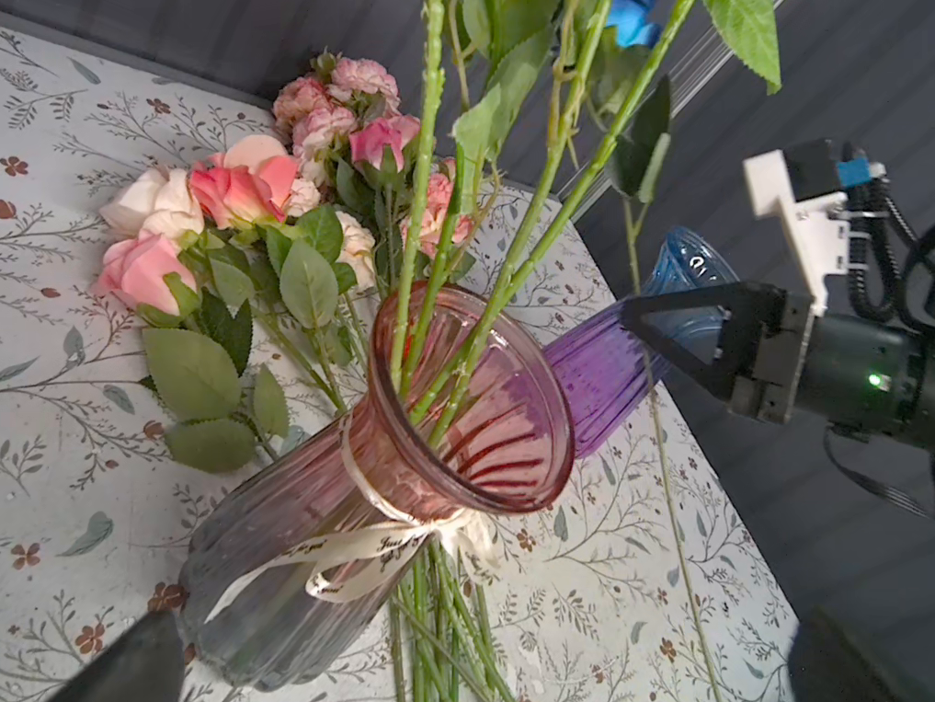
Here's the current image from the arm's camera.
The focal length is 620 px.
gripper left or right of the cream ribbon at (x=372, y=546)? Right
Would the gripper's fingertips need to travel more than 50 centimetres in a straight line to reach the vase at (x=268, y=638)? (Y/N) N
